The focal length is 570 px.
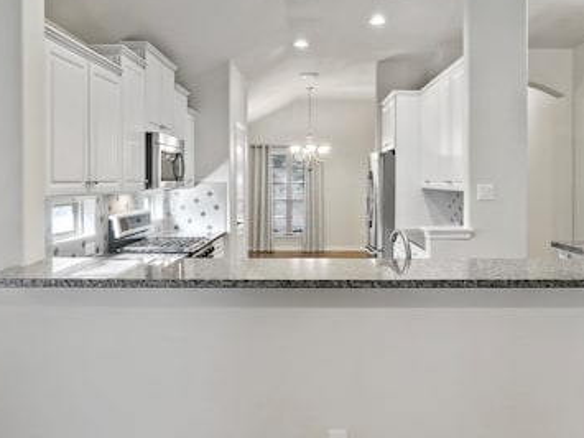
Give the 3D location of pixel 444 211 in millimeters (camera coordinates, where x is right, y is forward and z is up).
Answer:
(1493, 5471, 78)

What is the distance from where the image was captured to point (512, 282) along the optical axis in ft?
6.41

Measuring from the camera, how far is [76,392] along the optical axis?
2212 mm

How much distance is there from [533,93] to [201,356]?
554cm

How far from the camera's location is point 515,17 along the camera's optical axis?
340 cm

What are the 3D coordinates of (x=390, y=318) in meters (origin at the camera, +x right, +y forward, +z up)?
(0.37, 2.12, -0.36)

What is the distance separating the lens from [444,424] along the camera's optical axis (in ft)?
7.04

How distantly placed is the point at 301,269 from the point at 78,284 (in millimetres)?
793

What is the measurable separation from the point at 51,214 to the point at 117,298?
4.34 ft

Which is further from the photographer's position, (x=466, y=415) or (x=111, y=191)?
(x=111, y=191)

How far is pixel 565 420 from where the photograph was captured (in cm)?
212

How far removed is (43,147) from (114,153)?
1.13 metres

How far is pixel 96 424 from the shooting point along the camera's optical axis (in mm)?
2215

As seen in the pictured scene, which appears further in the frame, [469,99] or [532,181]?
[532,181]

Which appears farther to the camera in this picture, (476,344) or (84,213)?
(84,213)

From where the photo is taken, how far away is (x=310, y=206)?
10.2 metres

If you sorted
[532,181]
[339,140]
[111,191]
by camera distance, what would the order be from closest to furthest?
[111,191], [532,181], [339,140]

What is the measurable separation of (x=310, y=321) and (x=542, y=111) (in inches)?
200

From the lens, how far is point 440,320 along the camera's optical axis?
211 cm

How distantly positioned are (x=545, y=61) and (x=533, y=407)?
14.7 ft

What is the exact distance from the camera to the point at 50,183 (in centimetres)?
254

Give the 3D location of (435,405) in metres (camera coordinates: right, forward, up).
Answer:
(0.53, 2.14, -0.69)

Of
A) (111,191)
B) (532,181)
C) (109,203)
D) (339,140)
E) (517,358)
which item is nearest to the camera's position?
(517,358)
